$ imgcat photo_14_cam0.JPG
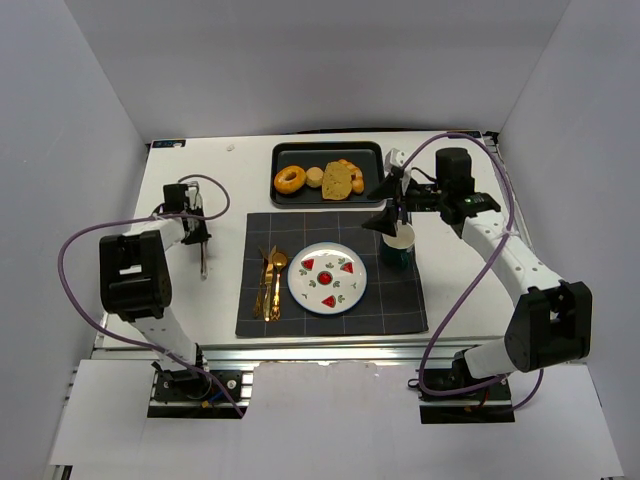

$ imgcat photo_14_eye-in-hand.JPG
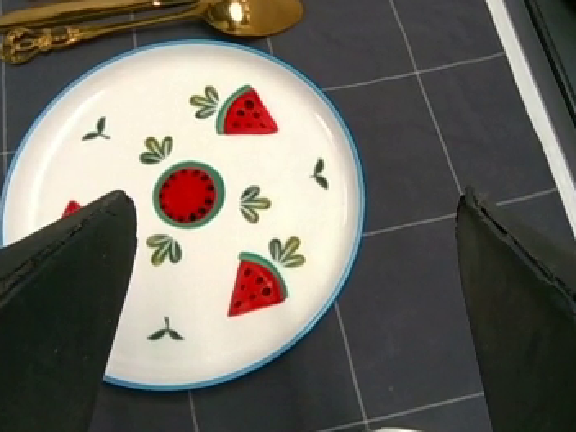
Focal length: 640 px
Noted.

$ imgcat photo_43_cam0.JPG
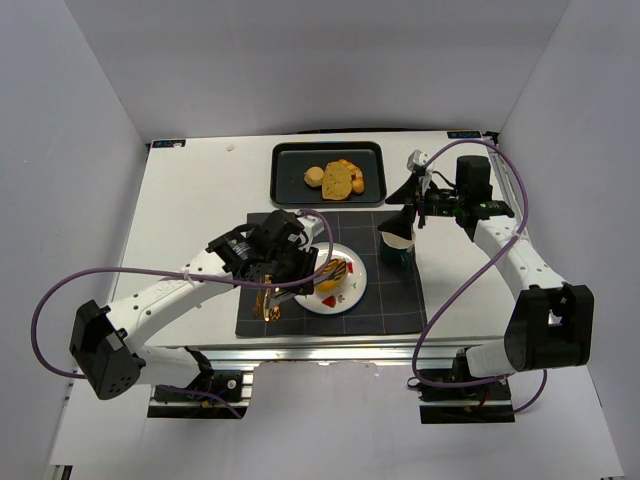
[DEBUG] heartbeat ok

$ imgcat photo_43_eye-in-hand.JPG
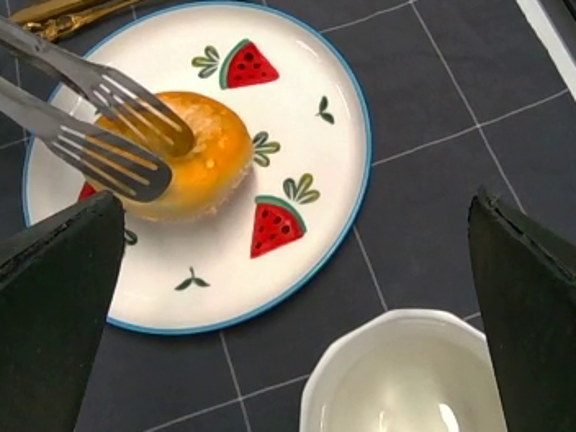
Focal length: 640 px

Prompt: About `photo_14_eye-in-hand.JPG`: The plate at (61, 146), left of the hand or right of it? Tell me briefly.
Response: Left, I think.

